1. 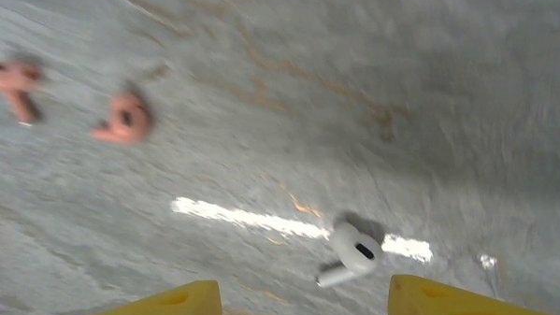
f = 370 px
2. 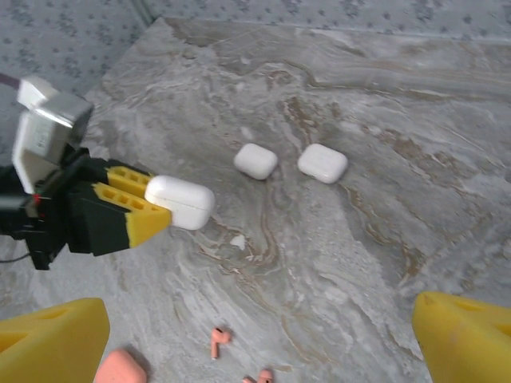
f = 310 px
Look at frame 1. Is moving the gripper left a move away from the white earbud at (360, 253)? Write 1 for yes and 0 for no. 1
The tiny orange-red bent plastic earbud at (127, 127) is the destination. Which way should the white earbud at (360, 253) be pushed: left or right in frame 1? Left.
